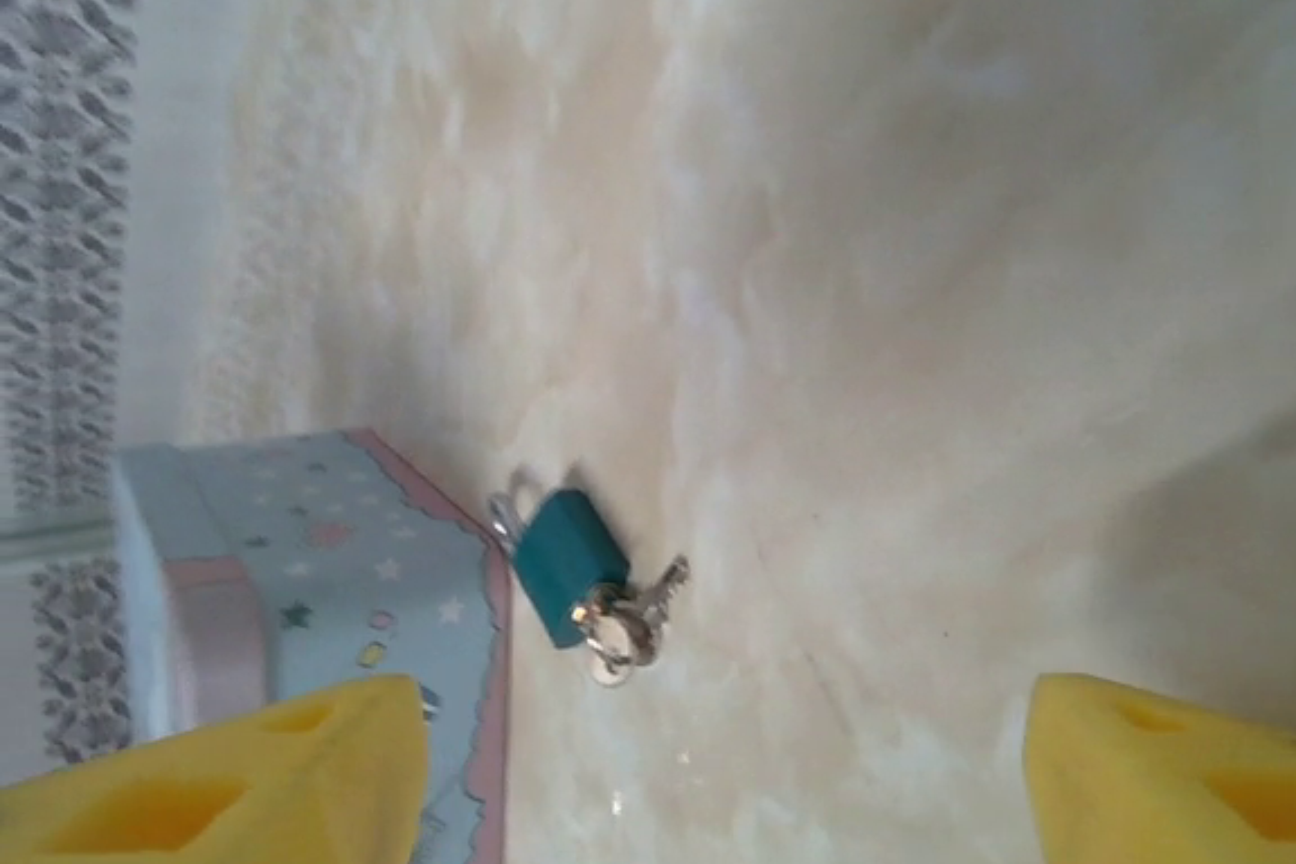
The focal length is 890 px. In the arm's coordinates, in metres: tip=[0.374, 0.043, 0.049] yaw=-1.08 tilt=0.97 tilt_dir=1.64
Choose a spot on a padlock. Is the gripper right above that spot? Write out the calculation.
Padlock: at (561, 554)
Going straight down, the gripper lands at: (965, 630)
Gap right in the picture ≈ -0.095 m
Gap up in the picture ≈ -0.010 m, ignoring height (the point only appears above the landing spot because of the viewpoint)
Picture right, in the arm's axes = (cos(yaw), sin(yaw)) = (cos(-1.08), sin(-1.08)) = (0.471, -0.882)
Picture up, in the arm's axes = (-sin(yaw), cos(yaw)) = (0.882, 0.471)
Move = gap right · picture right + gap up · picture up = -0.095 · (0.471, -0.882) + (-0.010) · (0.882, 0.471) = (-0.054, 0.079) m
Goal = tip + move = (0.374, 0.043) + (-0.054, 0.079) = (0.320, 0.122) m
Distance to move = √((-0.054)² + 0.079²) = 0.096 m
Lined up (within 0.02 m)? 0.096 ≥ 0.02, so no
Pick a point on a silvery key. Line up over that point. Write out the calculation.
Silvery key: at (635, 610)
Going straight down, the gripper lands at: (965, 630)
Gap right in the picture ≈ -0.077 m
Gap up in the picture ≈ -0.019 m, ignoring height (the point only appears above the landing spot because of the viewpoint)
Picture right, in the arm's axes = (cos(yaw), sin(yaw)) = (cos(-1.08), sin(-1.08)) = (0.471, -0.882)
Picture up, in the arm's axes = (-sin(yaw), cos(yaw)) = (0.882, 0.471)
Move = gap right · picture right + gap up · picture up = -0.077 · (0.471, -0.882) + (-0.019) · (0.882, 0.471) = (-0.053, 0.059) m
Goal = tip + move = (0.374, 0.043) + (-0.053, 0.059) = (0.321, 0.102) m
Distance to move = √((-0.053)² + 0.059²) = 0.079 m
Lined up before moving (within 0.02 m)? 0.079 ≥ 0.02, so no
